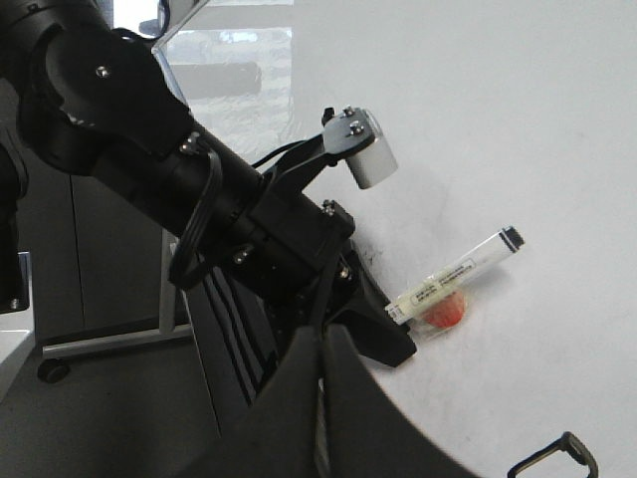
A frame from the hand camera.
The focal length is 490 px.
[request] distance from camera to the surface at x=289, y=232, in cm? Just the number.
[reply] 26.7
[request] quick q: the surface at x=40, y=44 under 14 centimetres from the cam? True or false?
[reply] false
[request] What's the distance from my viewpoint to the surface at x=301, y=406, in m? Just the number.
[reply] 0.078
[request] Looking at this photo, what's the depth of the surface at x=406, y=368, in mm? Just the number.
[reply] 310
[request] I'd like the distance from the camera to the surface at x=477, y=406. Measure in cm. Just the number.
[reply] 27.7
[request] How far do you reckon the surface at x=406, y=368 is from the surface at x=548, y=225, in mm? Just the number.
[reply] 125
